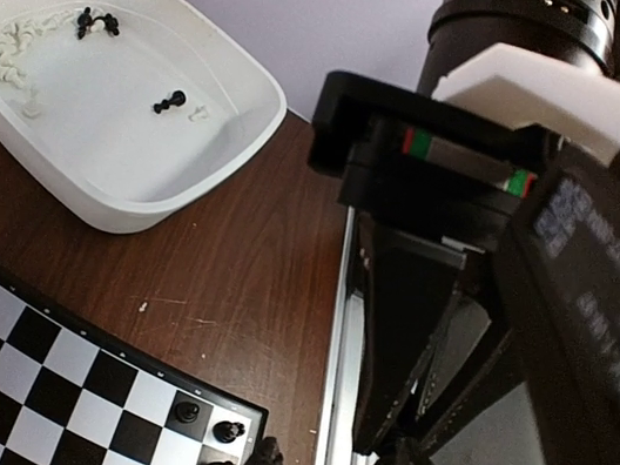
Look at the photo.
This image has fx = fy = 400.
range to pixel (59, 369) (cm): 22.2
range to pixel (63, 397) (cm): 21.5
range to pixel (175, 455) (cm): 23.8
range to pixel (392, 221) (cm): 7.9
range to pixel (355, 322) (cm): 42.4
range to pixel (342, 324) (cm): 41.1
